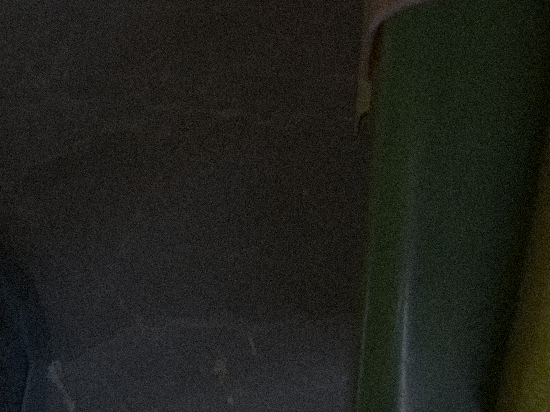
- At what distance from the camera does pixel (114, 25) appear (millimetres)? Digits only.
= 235
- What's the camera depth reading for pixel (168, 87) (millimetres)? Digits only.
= 231
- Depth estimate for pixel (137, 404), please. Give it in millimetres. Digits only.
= 223
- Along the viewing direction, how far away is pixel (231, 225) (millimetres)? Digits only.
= 223
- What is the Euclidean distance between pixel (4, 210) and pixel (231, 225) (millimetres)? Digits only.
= 99
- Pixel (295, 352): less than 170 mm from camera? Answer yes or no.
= No.
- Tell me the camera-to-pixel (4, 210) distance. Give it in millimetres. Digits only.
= 236
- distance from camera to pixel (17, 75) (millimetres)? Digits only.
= 239
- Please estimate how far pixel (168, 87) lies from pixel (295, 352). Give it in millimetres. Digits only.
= 124
